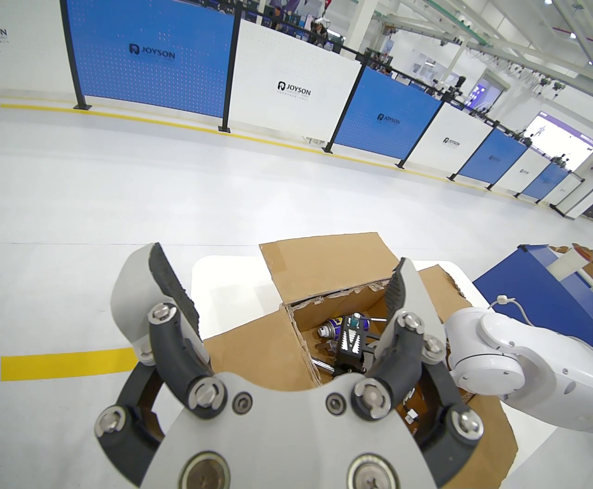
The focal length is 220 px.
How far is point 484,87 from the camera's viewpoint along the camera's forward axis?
18.804ft

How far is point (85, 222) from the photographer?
126.6 centimetres

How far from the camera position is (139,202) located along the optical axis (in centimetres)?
149.5

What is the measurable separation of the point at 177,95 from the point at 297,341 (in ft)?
9.620

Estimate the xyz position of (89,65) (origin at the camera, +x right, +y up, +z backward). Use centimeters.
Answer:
(-187.4, 174.1, -187.5)

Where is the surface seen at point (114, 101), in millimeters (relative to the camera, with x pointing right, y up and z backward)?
(-1807, 1554, -2166)

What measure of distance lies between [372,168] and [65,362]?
12.441 ft

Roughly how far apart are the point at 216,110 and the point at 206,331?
9.267 ft

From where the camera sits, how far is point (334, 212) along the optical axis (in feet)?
7.165

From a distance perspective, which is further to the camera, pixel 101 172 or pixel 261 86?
pixel 261 86

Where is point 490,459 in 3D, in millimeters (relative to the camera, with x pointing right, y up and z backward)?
(288, -297, -272)

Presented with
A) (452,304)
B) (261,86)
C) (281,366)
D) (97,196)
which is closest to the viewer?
(281,366)

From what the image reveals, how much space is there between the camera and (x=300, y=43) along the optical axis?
221.8 centimetres

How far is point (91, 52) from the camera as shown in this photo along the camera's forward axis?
180.4 centimetres

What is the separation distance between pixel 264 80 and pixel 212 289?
2.755m

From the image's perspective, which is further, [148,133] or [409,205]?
[409,205]

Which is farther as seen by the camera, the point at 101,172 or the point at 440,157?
the point at 440,157

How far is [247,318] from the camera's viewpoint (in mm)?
468

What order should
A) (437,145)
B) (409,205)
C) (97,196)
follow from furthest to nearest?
1. (437,145)
2. (409,205)
3. (97,196)

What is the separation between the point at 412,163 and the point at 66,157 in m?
4.737

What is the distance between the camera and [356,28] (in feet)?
7.735

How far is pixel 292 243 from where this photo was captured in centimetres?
40.5

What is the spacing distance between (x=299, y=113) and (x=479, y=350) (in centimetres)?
314.2
